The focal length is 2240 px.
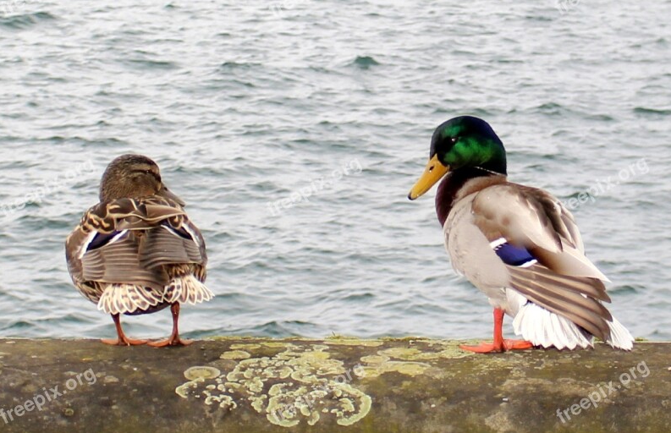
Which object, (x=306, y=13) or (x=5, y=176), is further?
(x=306, y=13)

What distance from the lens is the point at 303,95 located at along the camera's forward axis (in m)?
30.1

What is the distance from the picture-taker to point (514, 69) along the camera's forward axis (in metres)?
33.7

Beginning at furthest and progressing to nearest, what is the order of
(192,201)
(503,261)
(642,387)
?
1. (192,201)
2. (503,261)
3. (642,387)

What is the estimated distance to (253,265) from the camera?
19863mm

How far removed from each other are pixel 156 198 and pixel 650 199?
51.7 ft

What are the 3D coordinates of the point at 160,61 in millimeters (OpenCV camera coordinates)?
(-2568, -2276, 32776)

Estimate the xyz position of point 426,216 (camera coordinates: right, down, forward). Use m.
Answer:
(0.90, 0.00, 22.18)

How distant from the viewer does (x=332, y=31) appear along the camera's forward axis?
37317 millimetres

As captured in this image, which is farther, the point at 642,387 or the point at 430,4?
the point at 430,4

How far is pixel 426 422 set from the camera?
17.4 ft

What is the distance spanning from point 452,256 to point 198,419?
129 inches

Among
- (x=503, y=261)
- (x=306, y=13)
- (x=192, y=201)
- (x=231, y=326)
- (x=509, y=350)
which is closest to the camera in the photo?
(x=509, y=350)

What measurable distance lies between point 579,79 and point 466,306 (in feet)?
47.8

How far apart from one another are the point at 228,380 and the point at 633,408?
1.07 metres

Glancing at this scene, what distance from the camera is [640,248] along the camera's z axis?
21187mm

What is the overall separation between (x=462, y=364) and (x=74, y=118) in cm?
2173

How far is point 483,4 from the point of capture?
141ft

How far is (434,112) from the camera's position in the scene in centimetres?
2863

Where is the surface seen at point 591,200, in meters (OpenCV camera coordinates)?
(2.66, -0.16, 23.26)

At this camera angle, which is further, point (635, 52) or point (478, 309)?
point (635, 52)

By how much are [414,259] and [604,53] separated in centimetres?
1608

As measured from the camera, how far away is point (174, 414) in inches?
212
